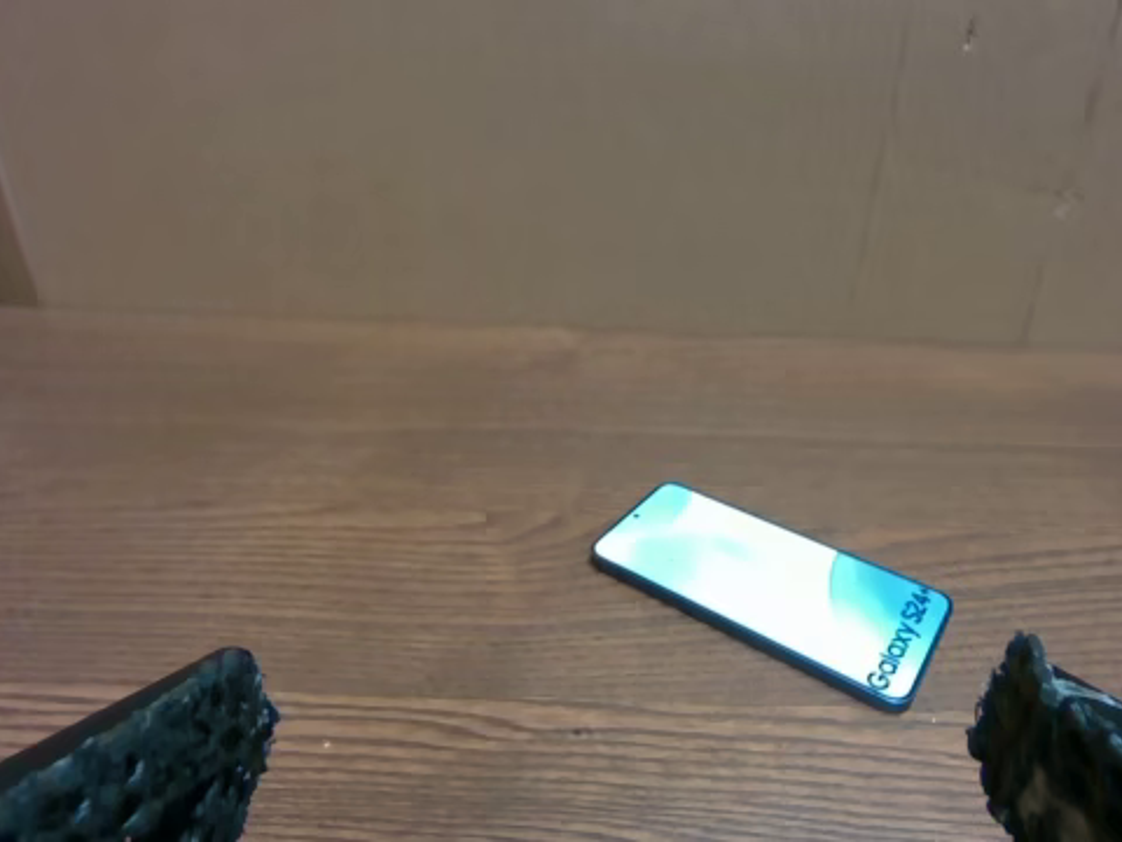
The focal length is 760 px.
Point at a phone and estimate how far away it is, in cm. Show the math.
Position in the image: (830, 611)
Endpoints: (617, 523), (928, 657)
Span in pixels = sqrt((928 - 617)**2 + (657 - 523)**2) = 339 px
Real span ~ 15.7 cm
Depth = focal length * real span / span in pixels = 760 * 15.7 / 339 = 35.2 cm
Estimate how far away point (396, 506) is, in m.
0.410
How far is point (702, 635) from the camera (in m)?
0.337
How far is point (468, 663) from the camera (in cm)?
31.8
